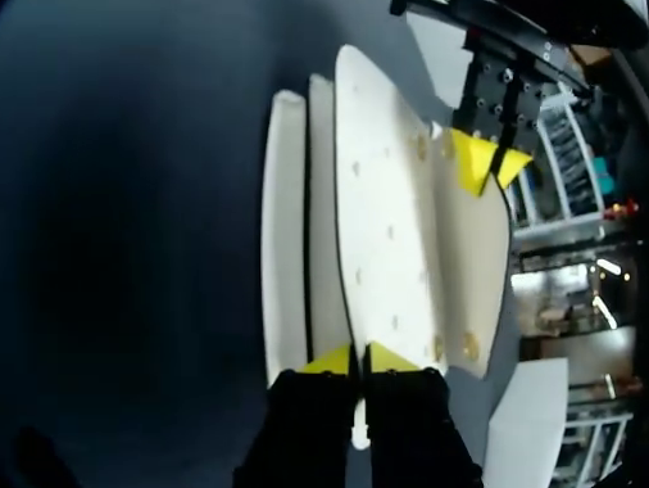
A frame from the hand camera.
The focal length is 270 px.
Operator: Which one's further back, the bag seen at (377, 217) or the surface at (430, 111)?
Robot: The surface at (430, 111).
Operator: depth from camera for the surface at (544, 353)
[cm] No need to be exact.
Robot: Approx. 284 cm.
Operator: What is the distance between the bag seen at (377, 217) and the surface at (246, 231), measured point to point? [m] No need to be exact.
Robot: Approx. 0.07 m.
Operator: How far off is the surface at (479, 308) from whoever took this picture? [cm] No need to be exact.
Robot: Approx. 14 cm.
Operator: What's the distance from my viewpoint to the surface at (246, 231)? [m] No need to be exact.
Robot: Approx. 0.14 m.
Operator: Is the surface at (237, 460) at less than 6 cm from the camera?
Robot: No.
